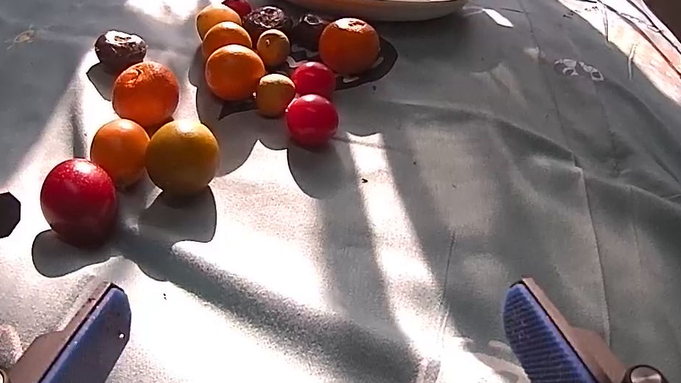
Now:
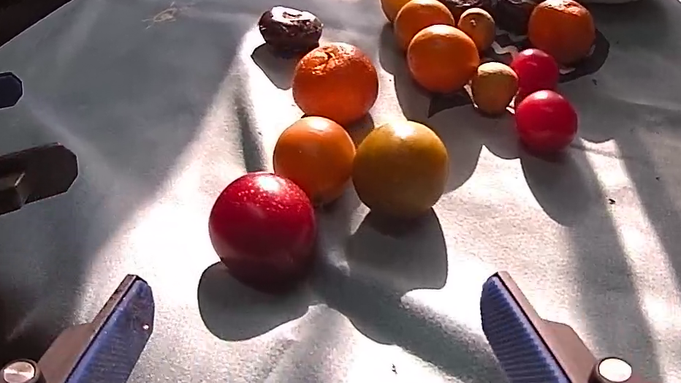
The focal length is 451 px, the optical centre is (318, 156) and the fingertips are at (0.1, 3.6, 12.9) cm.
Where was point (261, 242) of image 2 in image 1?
[74, 209]
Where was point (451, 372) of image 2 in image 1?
[206, 299]
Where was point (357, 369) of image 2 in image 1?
[136, 295]
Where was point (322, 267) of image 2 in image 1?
[120, 230]
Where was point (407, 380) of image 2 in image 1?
[173, 303]
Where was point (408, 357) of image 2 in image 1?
[176, 289]
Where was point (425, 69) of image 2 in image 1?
[217, 81]
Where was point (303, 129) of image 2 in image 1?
[111, 128]
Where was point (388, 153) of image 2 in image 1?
[167, 144]
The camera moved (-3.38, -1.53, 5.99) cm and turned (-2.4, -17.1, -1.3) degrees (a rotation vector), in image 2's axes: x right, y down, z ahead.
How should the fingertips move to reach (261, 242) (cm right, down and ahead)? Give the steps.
In image 1: (74, 209)
Lens distortion: noticeable, but triangulation still works here
With the camera's turn undone = (74, 209) rotated by (2.4, 17.1, 1.3) degrees = (228, 182)
Shift in y = 182 - 242 = -60 px
Pixels from centre = 182 - 156 = 26 px
Depth = (focal length * move down - pixels from centre * move ahead) / shift = (451 * (-1.53) - 26 * 5.99) / (-60) = (-690.03 - 155.74) / (-60) = -845.77 / (-60) = 14.1 cm
Right of the camera = (x - centre x) * depth / focal length = (261 - 318) * 14.1 / 451 = -1.8 cm
Down from the camera = (y - centre y) * depth / focal length = (242 - 156) * 14.1 / 451 = 2.7 cm
Offset = (right, down, depth) - fingertips = (-1.8, 2.7, 14.1) - (0.1, 3.6, 12.9) = (-1.9, -0.9, 1.2) cm
Between the fingers? maybe
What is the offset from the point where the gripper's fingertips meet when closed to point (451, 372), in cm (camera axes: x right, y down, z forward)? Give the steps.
In image 1: (206, 299)
Lens distortion: too large to triangulate
Estimated depth ≈ 11.9 cm
Right of the camera ≈ 3.9 cm
Down from the camera ≈ 6.4 cm
Offset = (right, down, depth) - fingertips = (3.9, 6.4, 11.9) - (0.1, 3.6, 12.9) = (3.8, 2.8, -1.0) cm
Between the fingers? no
